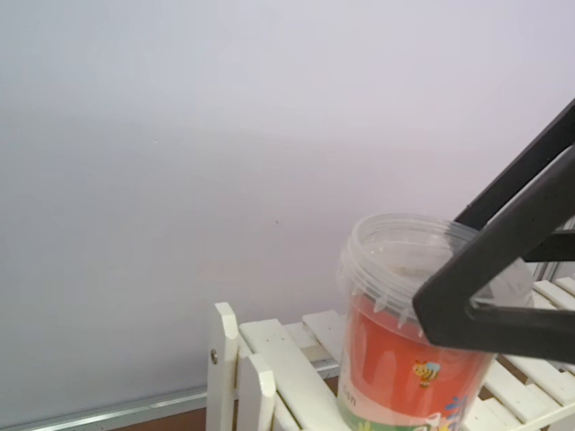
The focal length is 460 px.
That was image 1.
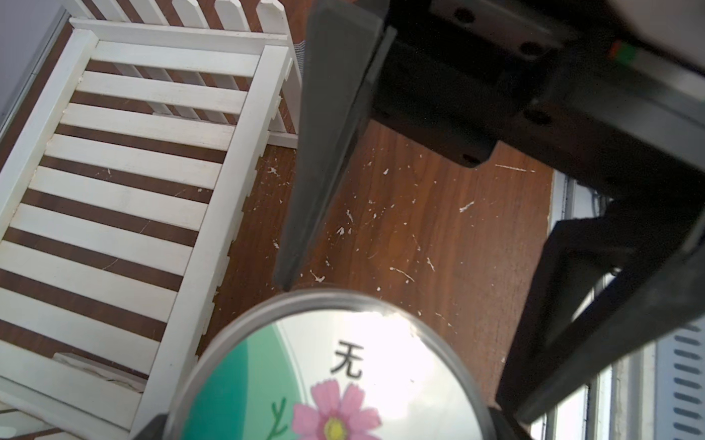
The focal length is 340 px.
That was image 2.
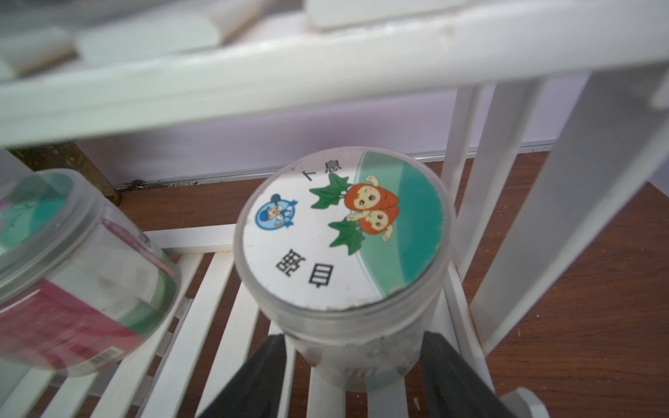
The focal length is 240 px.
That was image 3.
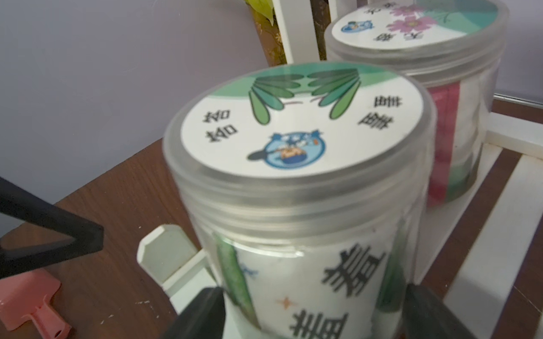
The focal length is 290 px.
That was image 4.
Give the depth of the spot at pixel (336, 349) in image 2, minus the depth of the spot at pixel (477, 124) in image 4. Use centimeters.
-5.6 cm
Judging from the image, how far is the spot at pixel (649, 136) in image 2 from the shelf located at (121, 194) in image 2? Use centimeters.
29.3 cm
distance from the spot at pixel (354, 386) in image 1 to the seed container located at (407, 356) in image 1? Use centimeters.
2.8 cm
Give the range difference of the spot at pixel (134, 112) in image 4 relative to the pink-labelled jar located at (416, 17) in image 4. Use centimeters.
46.4 cm
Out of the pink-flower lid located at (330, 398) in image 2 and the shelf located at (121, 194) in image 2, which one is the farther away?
the shelf
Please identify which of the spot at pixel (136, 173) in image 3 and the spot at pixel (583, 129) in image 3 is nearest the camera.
the spot at pixel (583, 129) in image 3
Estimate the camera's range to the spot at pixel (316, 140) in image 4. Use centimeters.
8.1 cm
